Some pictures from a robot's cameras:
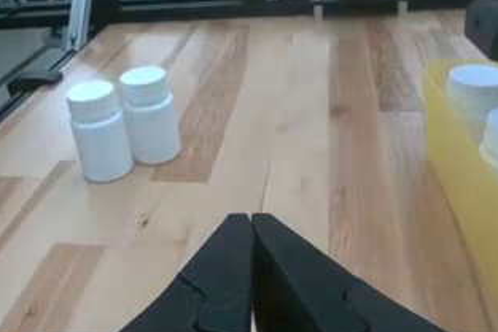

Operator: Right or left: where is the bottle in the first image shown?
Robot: Left
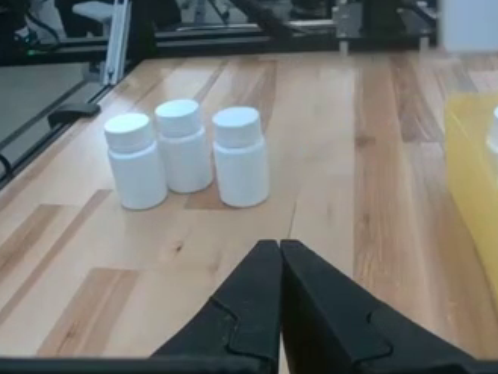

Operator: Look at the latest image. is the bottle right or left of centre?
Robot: Left
